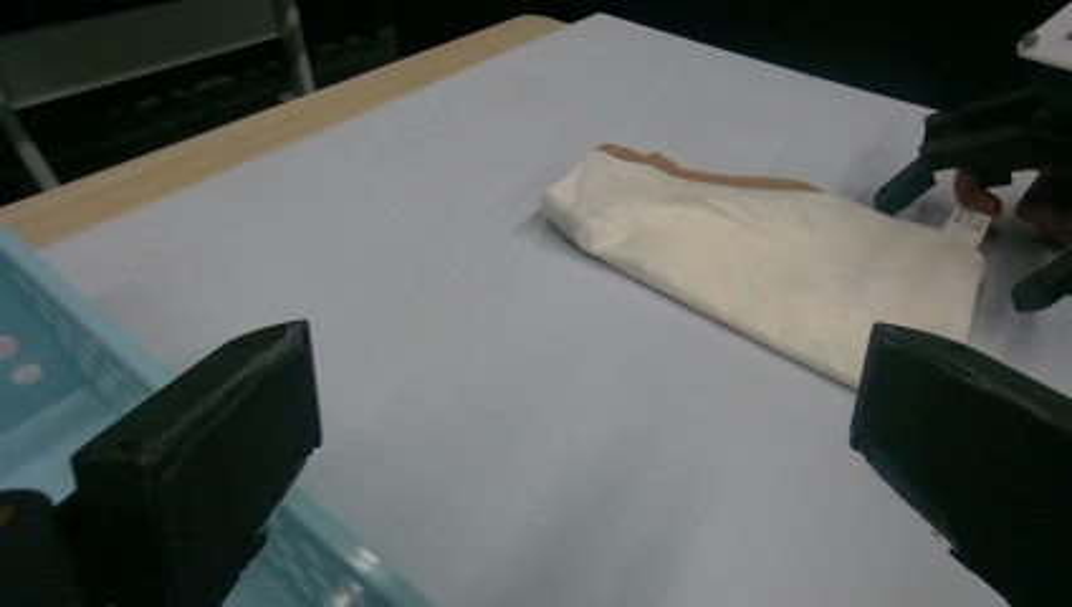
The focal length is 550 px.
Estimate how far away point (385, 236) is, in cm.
32.9
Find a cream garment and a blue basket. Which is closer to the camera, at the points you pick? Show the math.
Cream garment: pixel (795, 264), depth ~ 31.9 cm
Blue basket: pixel (54, 418), depth ~ 22.4 cm
Comparison: 22.4 < 31.9
Closer: blue basket
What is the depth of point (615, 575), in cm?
19.8
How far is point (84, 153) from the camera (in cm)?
152.1
